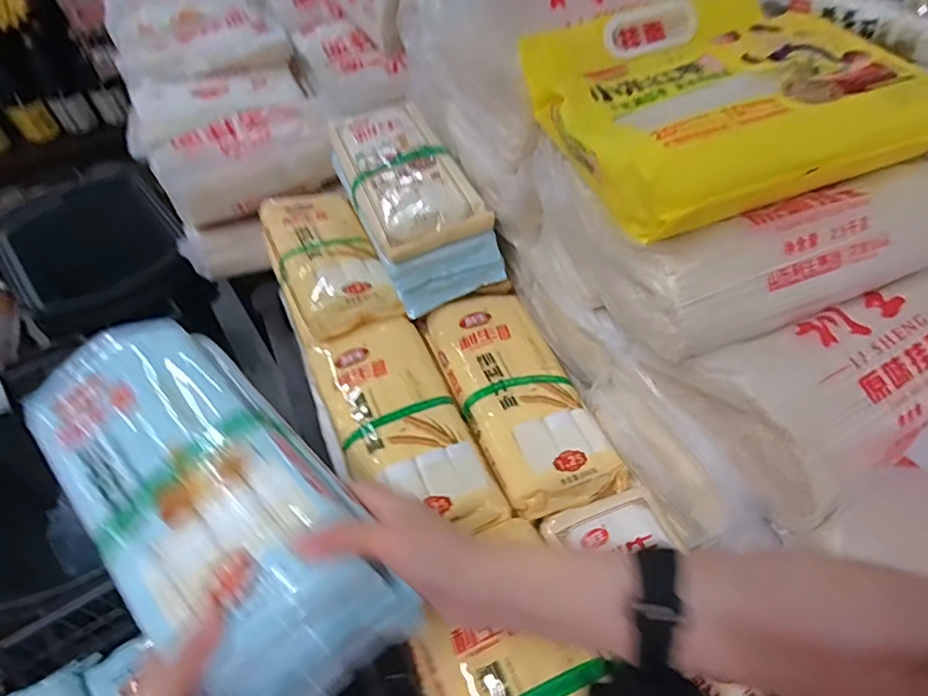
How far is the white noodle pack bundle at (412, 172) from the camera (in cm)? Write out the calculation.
Edges: (386, 106), (437, 249)
True size ≈ 16.1 cm
Apparent size = √((437 − 386)² + (249 − 106)²) = 152 px
Focal length ≈ 550 px
Depth = focal length × true size / apparent size = 550 × 16.1 / 152 = 58.3 cm
